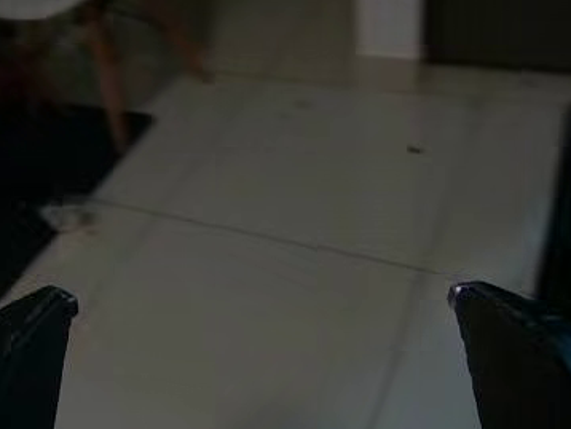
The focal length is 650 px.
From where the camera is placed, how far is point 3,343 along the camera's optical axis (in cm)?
8.1

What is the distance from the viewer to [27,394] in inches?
3.20

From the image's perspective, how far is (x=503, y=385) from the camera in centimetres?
9.5

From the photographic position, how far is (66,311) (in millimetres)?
106

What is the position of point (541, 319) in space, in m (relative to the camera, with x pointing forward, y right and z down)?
(0.091, 0.034, 0.014)

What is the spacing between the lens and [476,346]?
0.107m

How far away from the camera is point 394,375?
101.9 centimetres

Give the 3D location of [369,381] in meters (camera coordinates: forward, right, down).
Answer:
(1.016, 0.127, 0.256)

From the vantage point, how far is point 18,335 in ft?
0.274

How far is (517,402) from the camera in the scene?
0.298ft

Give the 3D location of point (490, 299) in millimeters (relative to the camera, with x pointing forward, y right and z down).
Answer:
(107, 32, 13)

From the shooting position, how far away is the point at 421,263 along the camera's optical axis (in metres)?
1.177
